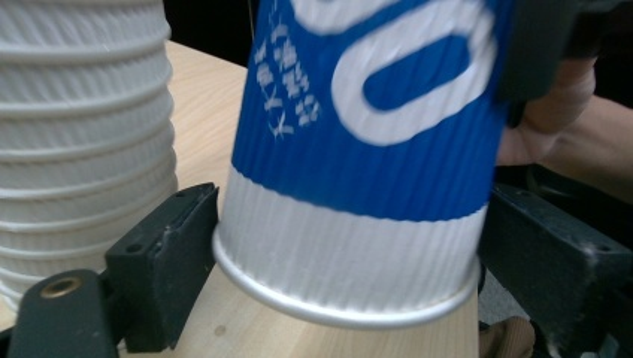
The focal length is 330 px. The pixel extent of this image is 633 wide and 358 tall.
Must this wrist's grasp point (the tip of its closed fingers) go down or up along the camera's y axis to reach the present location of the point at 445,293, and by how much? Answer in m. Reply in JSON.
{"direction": "down", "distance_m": 0.020}

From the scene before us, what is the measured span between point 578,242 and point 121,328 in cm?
9.3

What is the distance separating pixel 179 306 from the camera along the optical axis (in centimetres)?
7.2

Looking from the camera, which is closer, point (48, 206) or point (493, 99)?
point (493, 99)

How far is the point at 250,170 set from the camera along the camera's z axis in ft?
0.251

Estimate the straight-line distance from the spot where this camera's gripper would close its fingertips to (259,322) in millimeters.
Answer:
124

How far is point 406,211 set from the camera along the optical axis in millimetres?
68

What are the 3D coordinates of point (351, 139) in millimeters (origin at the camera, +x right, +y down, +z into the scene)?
(7, -8, 65)

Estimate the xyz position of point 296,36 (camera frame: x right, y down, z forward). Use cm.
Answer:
(-0.4, -2.8, 6.4)

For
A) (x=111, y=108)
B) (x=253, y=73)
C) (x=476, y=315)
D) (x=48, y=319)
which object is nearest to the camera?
(x=48, y=319)

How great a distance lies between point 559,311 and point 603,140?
0.632ft

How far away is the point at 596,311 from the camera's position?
62mm

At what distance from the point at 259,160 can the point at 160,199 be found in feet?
0.288

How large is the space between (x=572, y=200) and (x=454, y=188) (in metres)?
0.339

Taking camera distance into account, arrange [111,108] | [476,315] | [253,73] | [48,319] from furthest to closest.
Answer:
[476,315] → [111,108] → [253,73] → [48,319]

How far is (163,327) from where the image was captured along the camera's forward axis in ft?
0.219

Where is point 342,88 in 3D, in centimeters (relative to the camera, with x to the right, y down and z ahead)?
(0.5, -1.8, 6.3)

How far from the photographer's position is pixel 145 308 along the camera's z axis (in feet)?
0.213

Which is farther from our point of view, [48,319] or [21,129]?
[21,129]

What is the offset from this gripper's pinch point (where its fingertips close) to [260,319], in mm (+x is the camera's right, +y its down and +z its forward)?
(-44, 79, 85)

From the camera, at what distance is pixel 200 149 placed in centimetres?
32.9

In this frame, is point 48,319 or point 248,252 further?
point 248,252

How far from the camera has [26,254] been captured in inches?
4.58

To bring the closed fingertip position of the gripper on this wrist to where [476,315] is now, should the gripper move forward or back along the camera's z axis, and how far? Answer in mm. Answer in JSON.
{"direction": "forward", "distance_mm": 124}

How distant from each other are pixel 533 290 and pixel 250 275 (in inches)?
2.62

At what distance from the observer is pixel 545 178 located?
1.089 feet

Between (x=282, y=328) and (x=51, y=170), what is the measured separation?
0.487 ft
